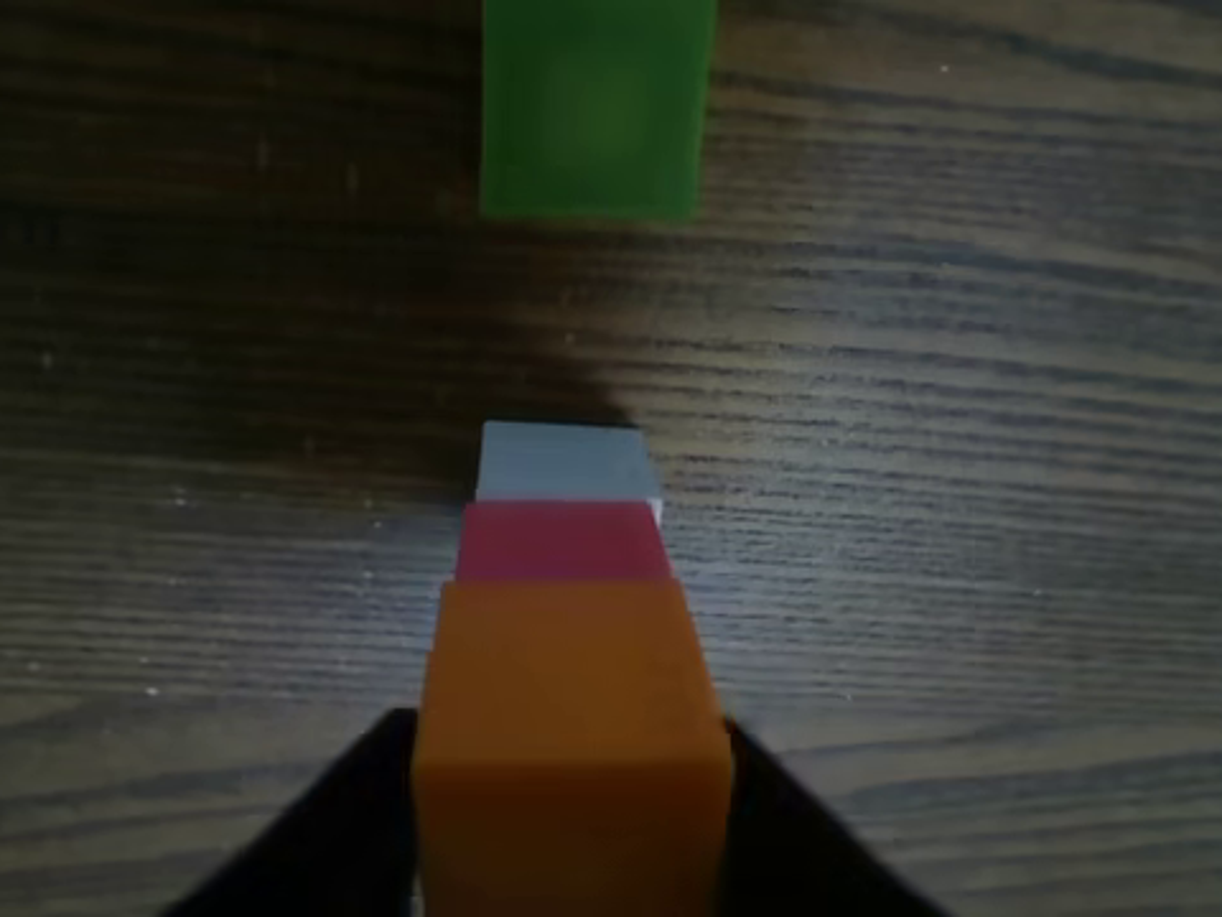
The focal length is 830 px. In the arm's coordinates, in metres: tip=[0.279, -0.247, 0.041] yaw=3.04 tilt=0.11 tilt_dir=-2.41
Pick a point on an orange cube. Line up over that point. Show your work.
Orange cube: at (571, 742)
Where the gripper would land: (538, 554)
Offset right in the picture ≈ 0.000 m
Offset up in the picture ≈ 0.022 m, ignoring height (the point only appears below the landing spot because of the viewpoint)
Picture right, in the arm's axes = (cos(yaw), sin(yaw)) = (cos(3.04), sin(3.04)) = (-0.995, 0.101)
Picture up, in the arm's axes = (-sin(yaw), cos(yaw)) = (-0.101, -0.995)
Move = offset right × picture right + offset up × picture up = 0.000 × (-0.995, 0.101) + 0.022 × (-0.101, -0.995) = (-0.002, -0.022) m
Target = tip + move = (0.279, -0.247) + (-0.002, -0.022) = (0.277, -0.269) m
Distance to move = √((-0.002)² + (-0.022)²) = 0.022 m
Lined up before moving (within 0.02 m)? 0.022 ≥ 0.02, so no
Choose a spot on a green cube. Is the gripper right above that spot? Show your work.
Green cube: at (594, 62)
Where the gripper would land: (538, 554)
Offset right in the picture ≈ 0.003 m
Offset up in the picture ≈ 0.077 m
Picture right, in the arm's axes = (cos(yaw), sin(yaw)) = (cos(3.04), sin(3.04)) = (-0.995, 0.101)
Picture up, in the arm's axes = (-sin(yaw), cos(yaw)) = (-0.101, -0.995)
Move = offset right × picture right + offset up × picture up = 0.003 × (-0.995, 0.101) + 0.077 × (-0.101, -0.995) = (-0.011, -0.076) m
Target = tip + move = (0.279, -0.247) + (-0.011, -0.076) = (0.268, -0.323) m
Distance to move = √((-0.011)² + (-0.076)²) = 0.077 m
Lined up (within 0.02 m)? 0.077 ≥ 0.02, so no
